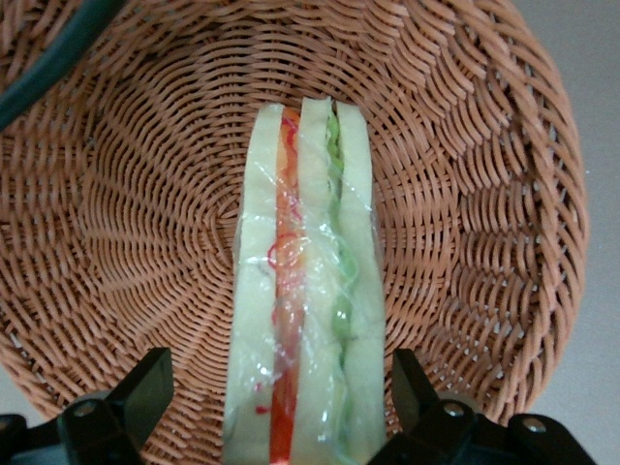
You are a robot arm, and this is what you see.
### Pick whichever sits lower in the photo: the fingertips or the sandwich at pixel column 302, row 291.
the fingertips

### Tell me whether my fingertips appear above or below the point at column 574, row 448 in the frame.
above

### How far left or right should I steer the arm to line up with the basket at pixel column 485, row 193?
right by 9 centimetres

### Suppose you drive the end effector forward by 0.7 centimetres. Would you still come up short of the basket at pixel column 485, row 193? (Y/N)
Y

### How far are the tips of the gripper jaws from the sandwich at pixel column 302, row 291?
6 centimetres

